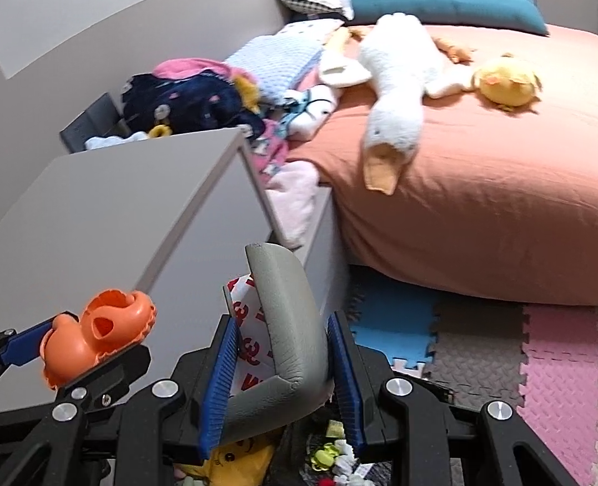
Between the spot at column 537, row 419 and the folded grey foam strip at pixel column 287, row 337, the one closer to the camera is the folded grey foam strip at pixel column 287, row 337.
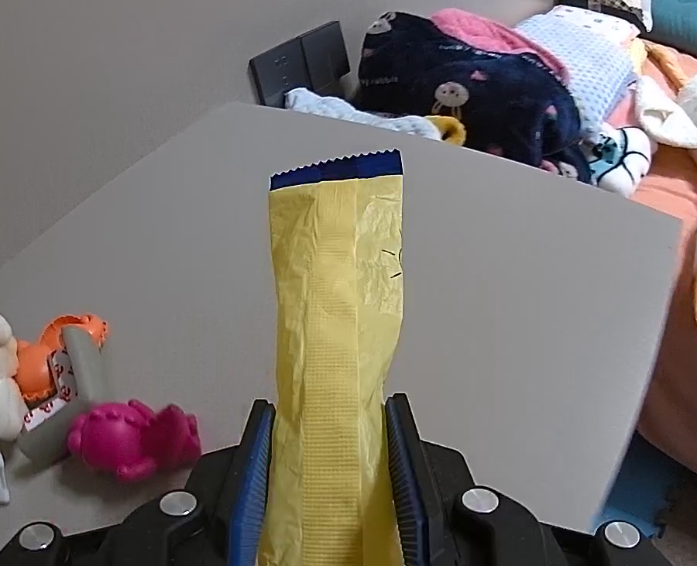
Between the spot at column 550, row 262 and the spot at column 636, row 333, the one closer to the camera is the spot at column 636, row 333.
